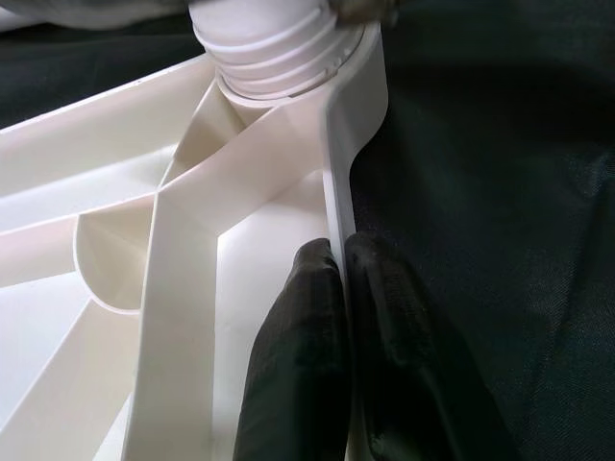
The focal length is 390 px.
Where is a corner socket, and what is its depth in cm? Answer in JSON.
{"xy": [288, 68], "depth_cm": 11.4}
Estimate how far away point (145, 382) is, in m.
0.102
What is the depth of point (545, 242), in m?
0.116
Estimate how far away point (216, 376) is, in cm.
12.9
